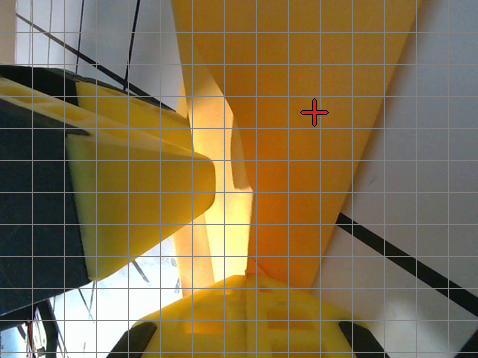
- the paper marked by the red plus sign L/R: right
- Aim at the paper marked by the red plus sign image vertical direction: up
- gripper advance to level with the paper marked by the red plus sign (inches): 0.9
